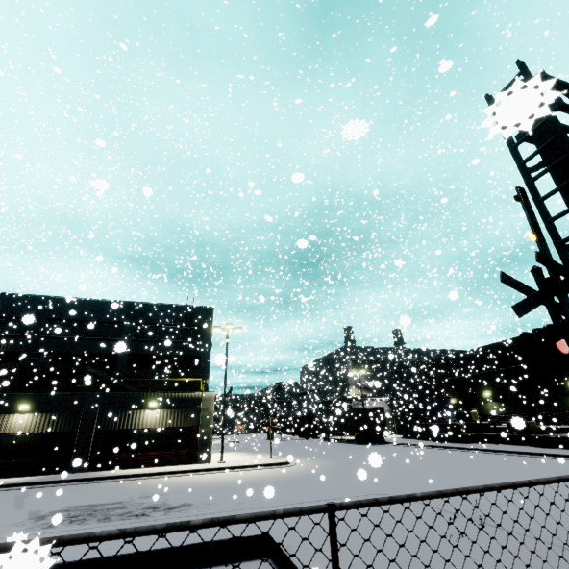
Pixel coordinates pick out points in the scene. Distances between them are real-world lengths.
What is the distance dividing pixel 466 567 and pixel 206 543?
6.43 meters

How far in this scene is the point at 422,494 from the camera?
189 centimetres

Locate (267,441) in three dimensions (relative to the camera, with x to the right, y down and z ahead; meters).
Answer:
(-2.83, 26.42, 52.09)

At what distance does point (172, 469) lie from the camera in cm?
1989

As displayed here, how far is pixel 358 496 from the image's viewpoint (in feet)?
35.4

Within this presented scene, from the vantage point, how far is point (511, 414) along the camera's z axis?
27.4m

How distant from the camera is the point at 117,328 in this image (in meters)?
32.2

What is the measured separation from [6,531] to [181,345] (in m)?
23.8

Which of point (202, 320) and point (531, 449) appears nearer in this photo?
point (531, 449)

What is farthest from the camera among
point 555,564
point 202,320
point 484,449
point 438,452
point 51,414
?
point 202,320

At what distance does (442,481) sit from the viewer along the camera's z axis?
1420 centimetres

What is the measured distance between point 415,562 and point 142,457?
2150 cm

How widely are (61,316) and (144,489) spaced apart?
913 inches

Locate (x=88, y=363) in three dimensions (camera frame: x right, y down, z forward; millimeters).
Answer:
(-17412, 7071, 27646)

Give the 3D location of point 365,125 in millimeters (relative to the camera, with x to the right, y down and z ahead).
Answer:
(411, -804, 1541)

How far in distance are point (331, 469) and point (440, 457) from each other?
9494 mm

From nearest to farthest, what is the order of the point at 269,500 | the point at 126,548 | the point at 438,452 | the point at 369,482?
the point at 126,548, the point at 269,500, the point at 369,482, the point at 438,452

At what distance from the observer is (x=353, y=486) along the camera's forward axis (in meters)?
13.8

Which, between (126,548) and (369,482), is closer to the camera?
(126,548)

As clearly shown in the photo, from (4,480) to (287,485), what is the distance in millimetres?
17169

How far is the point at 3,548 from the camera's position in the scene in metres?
1.32

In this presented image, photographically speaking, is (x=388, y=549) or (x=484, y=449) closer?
(x=388, y=549)

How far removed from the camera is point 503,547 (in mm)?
1889
